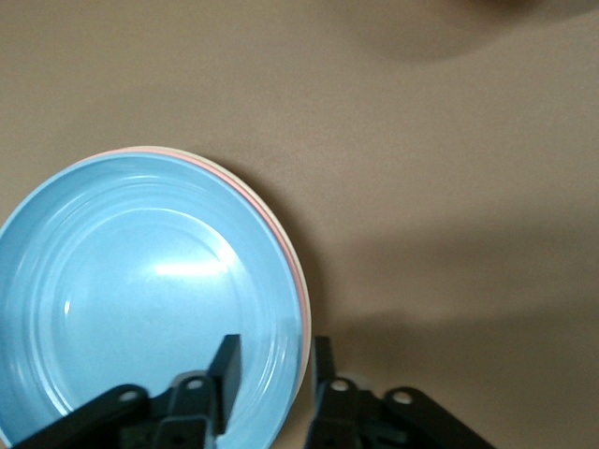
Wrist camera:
Looking through the camera, the beige plate @ (304, 294) is about 19.5 cm away.
In this photo, of pixel (169, 138) and pixel (437, 39), the more distant one is pixel (169, 138).
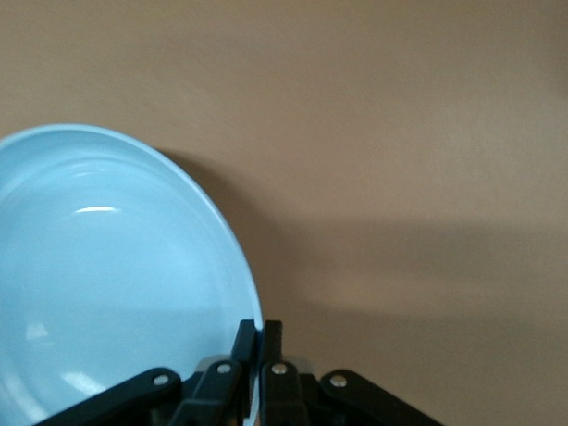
Looking through the camera, pixel (429, 284) is about 20.7 cm away.
